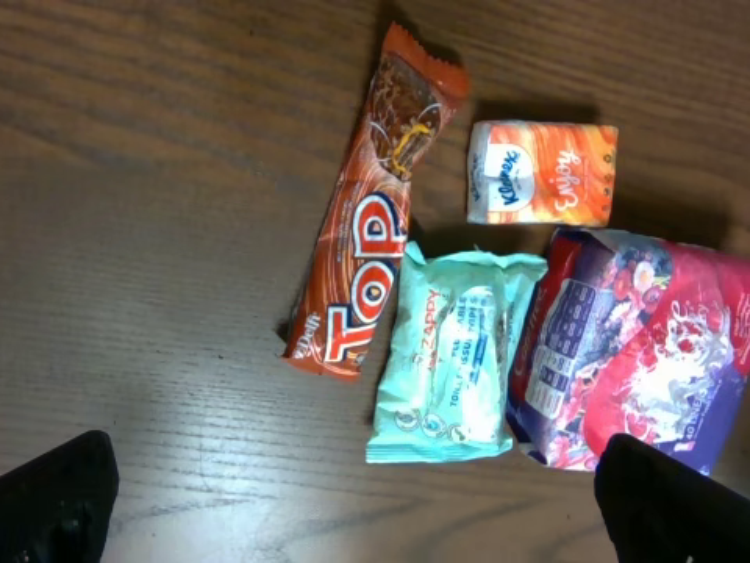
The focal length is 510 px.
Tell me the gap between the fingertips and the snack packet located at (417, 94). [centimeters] 19.2 cm
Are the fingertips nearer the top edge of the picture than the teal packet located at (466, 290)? No
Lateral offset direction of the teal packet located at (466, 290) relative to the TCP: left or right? Right
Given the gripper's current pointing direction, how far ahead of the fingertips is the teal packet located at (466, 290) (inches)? 6.3 in
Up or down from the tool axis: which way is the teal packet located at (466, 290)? Down
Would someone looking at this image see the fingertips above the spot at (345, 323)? No
